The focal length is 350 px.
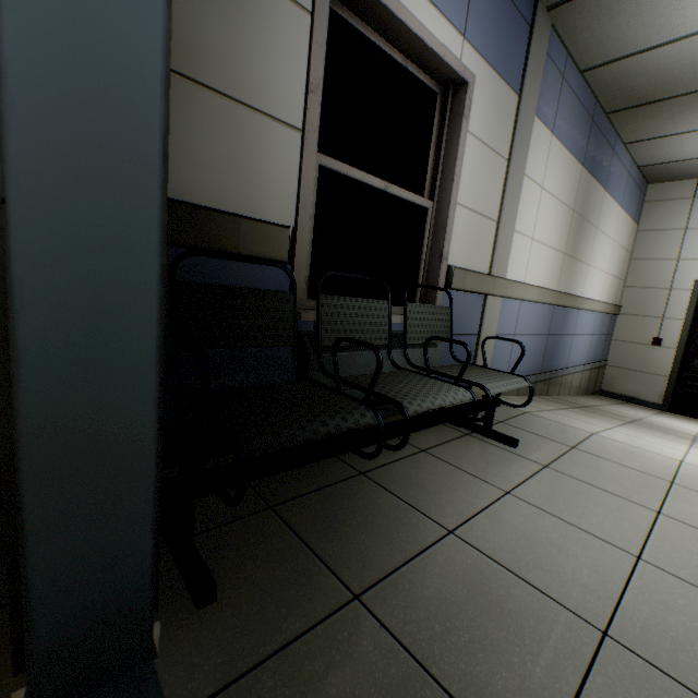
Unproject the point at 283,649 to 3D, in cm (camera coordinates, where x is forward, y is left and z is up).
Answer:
(85, 16, -73)

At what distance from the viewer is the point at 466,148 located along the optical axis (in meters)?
2.57

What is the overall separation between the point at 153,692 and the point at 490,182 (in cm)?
337

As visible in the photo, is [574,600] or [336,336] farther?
[336,336]

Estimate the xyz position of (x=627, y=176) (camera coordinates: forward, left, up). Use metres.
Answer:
(5.35, -4.27, 2.65)

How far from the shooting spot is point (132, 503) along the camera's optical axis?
68 cm

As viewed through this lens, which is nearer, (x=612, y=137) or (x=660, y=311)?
(x=612, y=137)

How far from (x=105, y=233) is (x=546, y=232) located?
425cm

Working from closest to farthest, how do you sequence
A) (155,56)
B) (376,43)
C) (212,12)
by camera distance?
(155,56) → (212,12) → (376,43)

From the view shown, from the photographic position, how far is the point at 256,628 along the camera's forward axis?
892 mm

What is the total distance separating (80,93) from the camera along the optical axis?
519 mm

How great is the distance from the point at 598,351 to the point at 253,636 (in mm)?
7151

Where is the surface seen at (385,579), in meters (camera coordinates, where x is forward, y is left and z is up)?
(1.09, -0.11, -0.72)

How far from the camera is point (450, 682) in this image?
32.2 inches

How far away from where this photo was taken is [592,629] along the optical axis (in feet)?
3.26

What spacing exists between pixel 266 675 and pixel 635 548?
1.44 meters

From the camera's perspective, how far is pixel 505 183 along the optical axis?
9.80 feet

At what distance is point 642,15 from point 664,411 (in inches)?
231

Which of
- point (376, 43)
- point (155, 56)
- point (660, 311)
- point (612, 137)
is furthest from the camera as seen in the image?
point (660, 311)

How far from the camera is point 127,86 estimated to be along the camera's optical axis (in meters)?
0.55

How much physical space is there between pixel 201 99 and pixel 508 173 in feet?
8.41

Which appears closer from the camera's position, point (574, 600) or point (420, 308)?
point (574, 600)

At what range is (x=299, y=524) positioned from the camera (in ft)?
4.26
